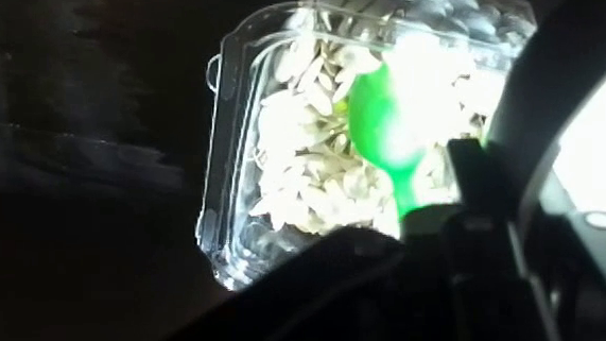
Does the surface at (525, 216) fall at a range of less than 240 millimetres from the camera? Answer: yes
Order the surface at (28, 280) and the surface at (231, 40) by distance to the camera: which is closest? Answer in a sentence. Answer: The nearer to the camera, of the surface at (28, 280) and the surface at (231, 40), is the surface at (231, 40).
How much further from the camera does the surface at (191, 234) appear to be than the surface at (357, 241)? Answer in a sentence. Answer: The depth of the surface at (191, 234) exceeds that of the surface at (357, 241) by 365 millimetres.
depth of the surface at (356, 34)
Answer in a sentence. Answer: The camera is separated from the surface at (356, 34) by 272 millimetres.
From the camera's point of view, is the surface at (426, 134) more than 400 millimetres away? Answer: no
